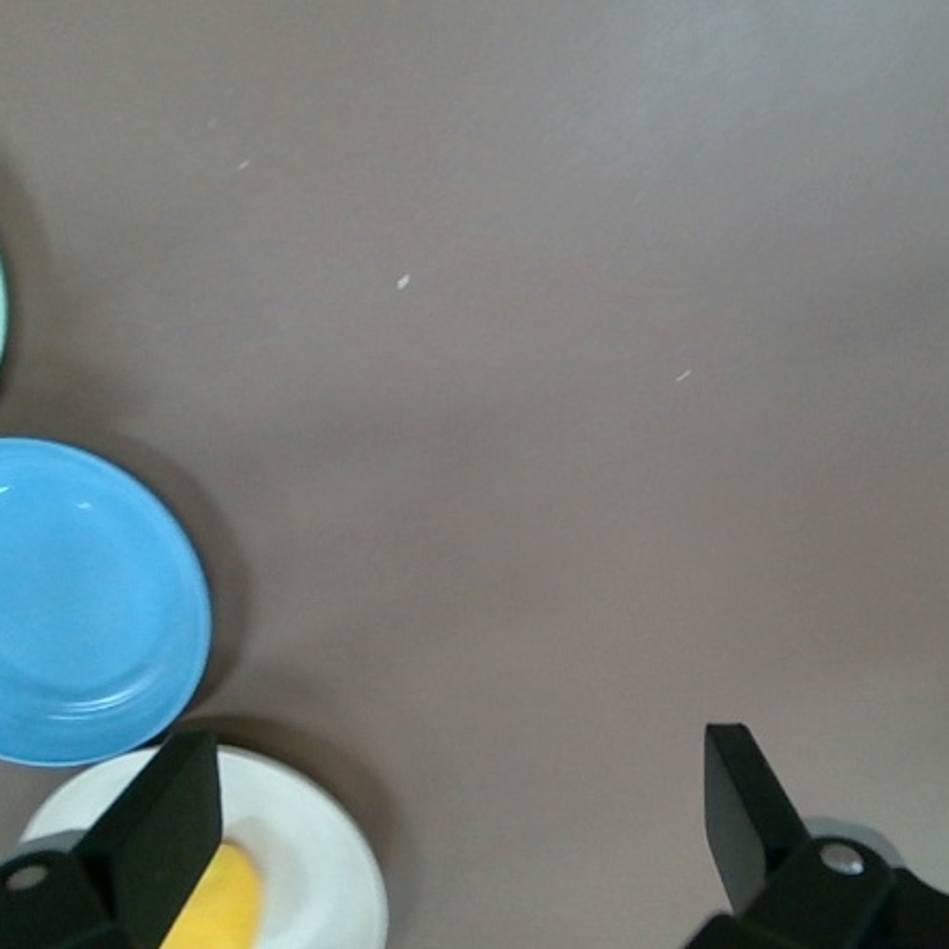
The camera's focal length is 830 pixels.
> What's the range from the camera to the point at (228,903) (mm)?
472 millimetres.
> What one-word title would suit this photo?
Tableware
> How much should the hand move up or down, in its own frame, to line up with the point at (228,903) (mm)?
242 millimetres down.
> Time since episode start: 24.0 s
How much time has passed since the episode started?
24.0 seconds have passed since the episode started.
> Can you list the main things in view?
Blue plate, white plate, yellow object, black gripper fingers, part of a green item
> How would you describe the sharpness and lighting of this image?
Slightly soft, with dim, even lighting
